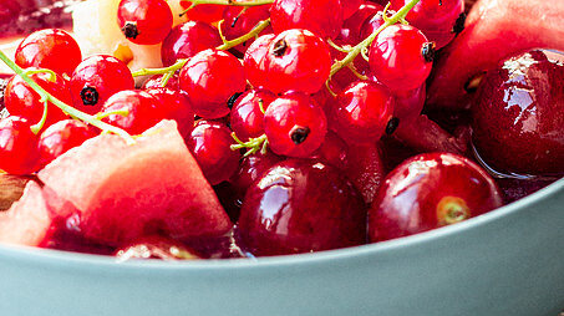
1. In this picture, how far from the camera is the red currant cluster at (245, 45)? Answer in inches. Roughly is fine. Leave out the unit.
17
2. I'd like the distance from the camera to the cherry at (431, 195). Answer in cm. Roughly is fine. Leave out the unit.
40
